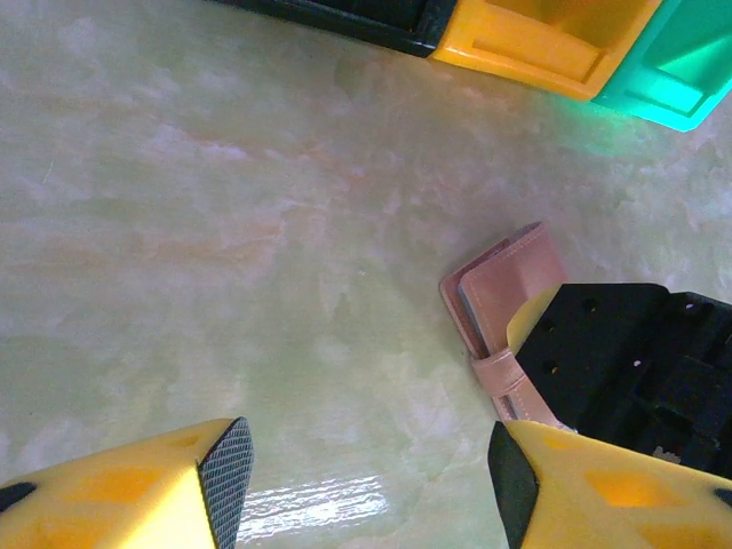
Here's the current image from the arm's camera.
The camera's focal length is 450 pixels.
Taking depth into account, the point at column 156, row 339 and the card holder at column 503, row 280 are 171 mm apart.
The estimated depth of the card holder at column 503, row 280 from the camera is 241 mm.
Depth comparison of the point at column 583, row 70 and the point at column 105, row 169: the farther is the point at column 583, row 70.
